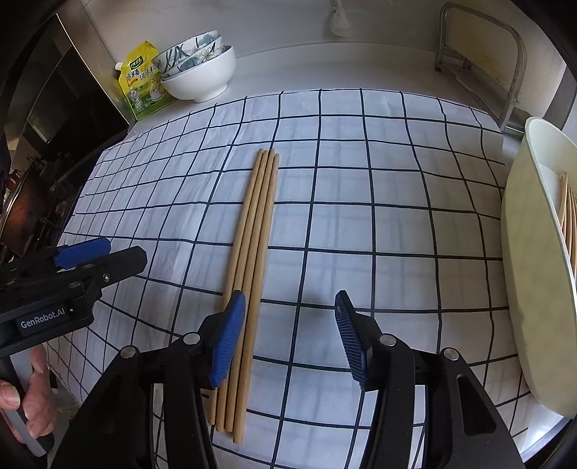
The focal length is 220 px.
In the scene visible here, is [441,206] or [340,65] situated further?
[340,65]

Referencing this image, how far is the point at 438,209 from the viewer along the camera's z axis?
0.143 meters

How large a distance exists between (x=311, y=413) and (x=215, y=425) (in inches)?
2.69

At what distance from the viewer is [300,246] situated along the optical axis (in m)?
0.155

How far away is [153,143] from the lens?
0.881 ft

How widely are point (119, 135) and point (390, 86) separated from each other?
0.557m

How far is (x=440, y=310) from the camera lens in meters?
0.115

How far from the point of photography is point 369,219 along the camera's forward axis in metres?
0.153

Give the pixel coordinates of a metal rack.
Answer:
[505, 65]

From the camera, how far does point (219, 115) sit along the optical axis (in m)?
0.240

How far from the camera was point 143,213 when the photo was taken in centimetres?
20.8

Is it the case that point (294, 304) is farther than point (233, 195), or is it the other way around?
point (233, 195)

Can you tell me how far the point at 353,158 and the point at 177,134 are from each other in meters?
0.241

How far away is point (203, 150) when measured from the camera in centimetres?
22.6

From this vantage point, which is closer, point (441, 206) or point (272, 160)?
point (441, 206)

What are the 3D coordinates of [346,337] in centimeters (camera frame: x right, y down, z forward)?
(2.7, 4.3, 9.6)

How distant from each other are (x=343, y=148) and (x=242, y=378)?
0.668 ft

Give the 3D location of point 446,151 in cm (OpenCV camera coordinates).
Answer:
(15.7, -9.4, 16.5)
